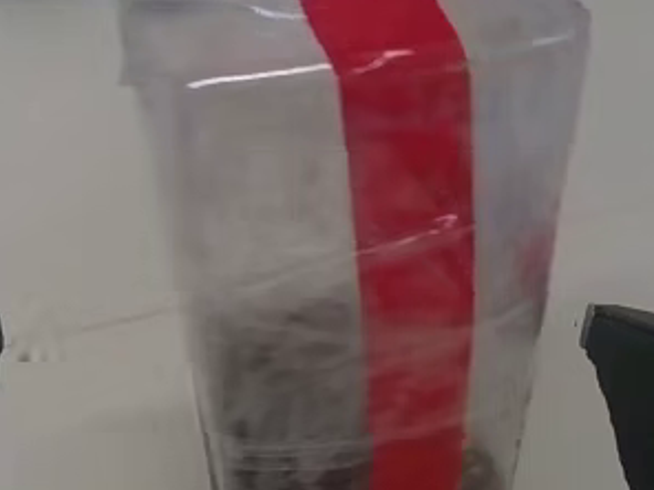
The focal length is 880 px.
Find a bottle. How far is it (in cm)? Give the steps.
Location: (354, 281)
Edges: (170, 235), (555, 229)
Size in pixels = sqrt((555 - 170)^2 + (235 - 229)^2) = 385 px
True size: about 4.3 cm
Distance from the camera = focal length * true size / size in pixels = 880 * 4.3 / 385 = 9.8 cm
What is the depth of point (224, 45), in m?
0.088
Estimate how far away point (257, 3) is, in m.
0.092
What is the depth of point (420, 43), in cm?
8.4
